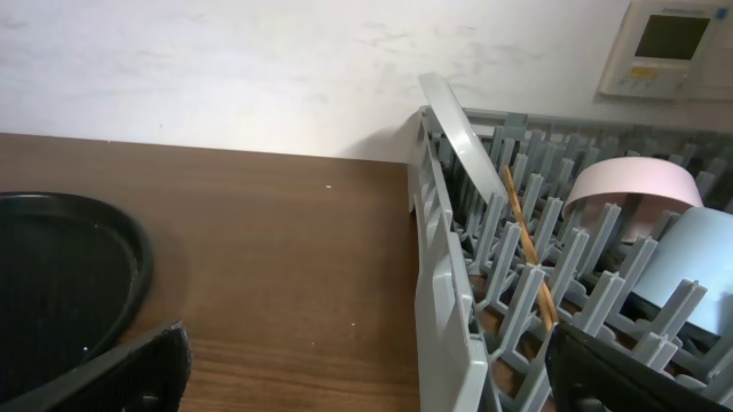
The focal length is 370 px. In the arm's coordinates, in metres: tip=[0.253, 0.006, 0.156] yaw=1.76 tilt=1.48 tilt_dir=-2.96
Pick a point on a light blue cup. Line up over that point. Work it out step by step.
Light blue cup: pixel (693, 253)
Spot straight below the gripper: below the image
Offset right in the image ~ 0.256 m
Offset up in the image ~ 0.162 m
Image right, in the arm's axes = (cos(yaw), sin(yaw)) = (cos(1.76), sin(1.76)) = (-0.188, 0.982)
Image up, in the arm's axes = (-sin(yaw), cos(yaw)) = (-0.982, -0.188)
Move = offset right * image right + offset up * image up = 0.256 * (-0.188, 0.982) + 0.162 * (-0.982, -0.188) = (-0.207, 0.221) m
Target = tip + move = (0.253, 0.006) + (-0.207, 0.221) = (0.046, 0.227) m
Distance to move = sqrt((-0.207)**2 + 0.221**2) = 0.303 m
Lined up before the move (within 0.02 m)? 0.303 >= 0.02, so no
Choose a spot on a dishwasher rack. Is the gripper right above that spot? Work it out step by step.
Dishwasher rack: pixel (474, 256)
Spot straight below the gripper: below the image
Offset right in the image ~ 0.122 m
Offset up in the image ~ 0.239 m
Image right, in the arm's axes = (cos(yaw), sin(yaw)) = (cos(1.76), sin(1.76)) = (-0.188, 0.982)
Image up, in the arm's axes = (-sin(yaw), cos(yaw)) = (-0.982, -0.188)
Move = offset right * image right + offset up * image up = 0.122 * (-0.188, 0.982) + 0.239 * (-0.982, -0.188) = (-0.258, 0.075) m
Target = tip + move = (0.253, 0.006) + (-0.258, 0.075) = (-0.005, 0.081) m
Distance to move = sqrt((-0.258)**2 + 0.075**2) = 0.269 m
Lined up (within 0.02 m)? 0.269 >= 0.02, so no
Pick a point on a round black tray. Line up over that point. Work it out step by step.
Round black tray: pixel (75, 245)
Spot straight below the gripper: below the image
Offset right in the image ~ -0.289 m
Offset up in the image ~ 0.244 m
Image right, in the arm's axes = (cos(yaw), sin(yaw)) = (cos(1.76), sin(1.76)) = (-0.188, 0.982)
Image up, in the arm's axes = (-sin(yaw), cos(yaw)) = (-0.982, -0.188)
Move = offset right * image right + offset up * image up = -0.289 * (-0.188, 0.982) + 0.244 * (-0.982, -0.188) = (-0.185, -0.330) m
Target = tip + move = (0.253, 0.006) + (-0.185, -0.330) = (0.068, -0.324) m
Distance to move = sqrt((-0.185)**2 + (-0.330)**2) = 0.378 m
Lined up before the move (within 0.02 m)? 0.378 >= 0.02, so no
